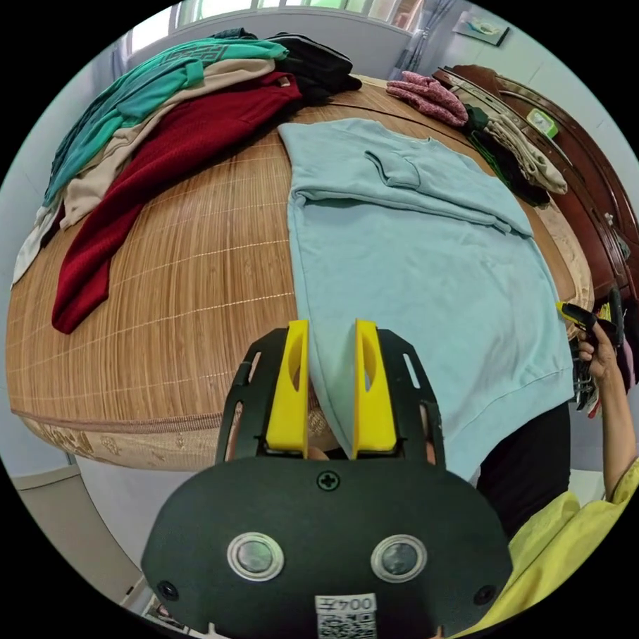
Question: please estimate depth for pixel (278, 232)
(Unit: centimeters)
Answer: 23.5

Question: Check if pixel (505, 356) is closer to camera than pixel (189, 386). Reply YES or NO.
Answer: NO

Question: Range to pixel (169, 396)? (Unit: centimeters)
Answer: 16.2

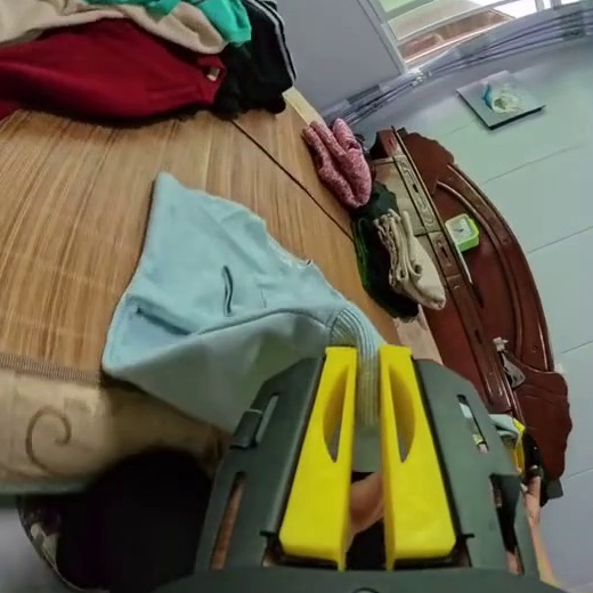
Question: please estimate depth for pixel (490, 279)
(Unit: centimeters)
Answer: 146.0

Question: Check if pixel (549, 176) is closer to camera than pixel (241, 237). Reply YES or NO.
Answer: NO

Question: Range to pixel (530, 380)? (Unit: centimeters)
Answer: 116.6

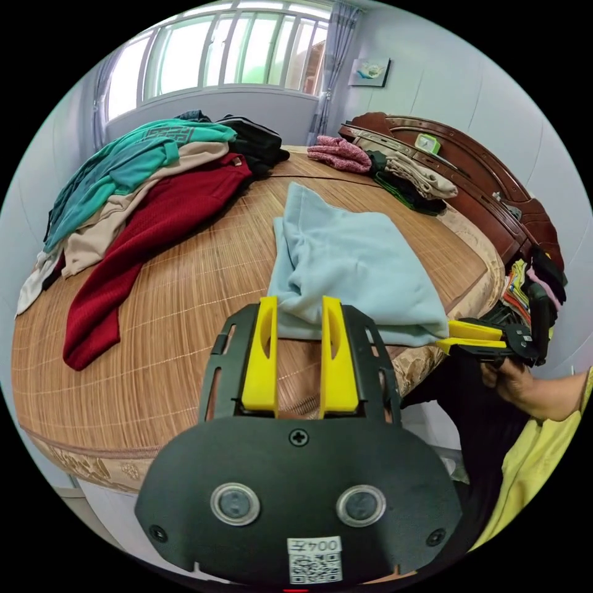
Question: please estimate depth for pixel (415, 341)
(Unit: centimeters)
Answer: 25.7

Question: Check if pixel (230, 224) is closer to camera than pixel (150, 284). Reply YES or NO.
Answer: NO

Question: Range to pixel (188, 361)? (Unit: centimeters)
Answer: 19.4

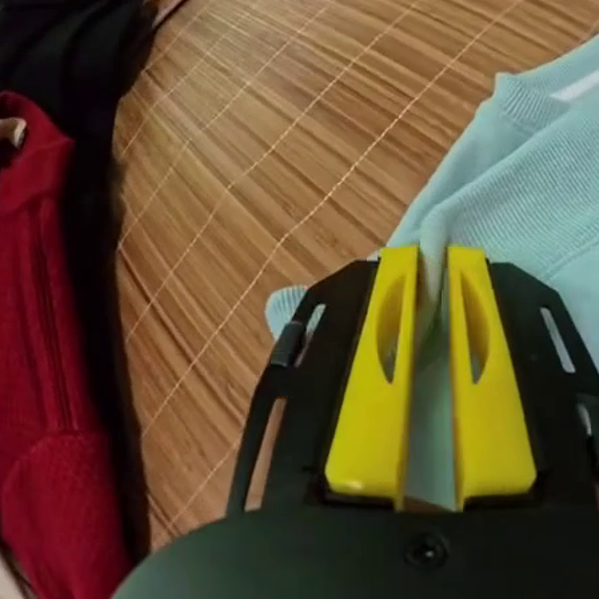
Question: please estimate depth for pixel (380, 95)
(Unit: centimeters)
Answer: 21.1

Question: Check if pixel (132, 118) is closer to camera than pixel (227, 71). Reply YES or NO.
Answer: NO

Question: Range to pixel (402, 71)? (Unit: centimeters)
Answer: 20.6

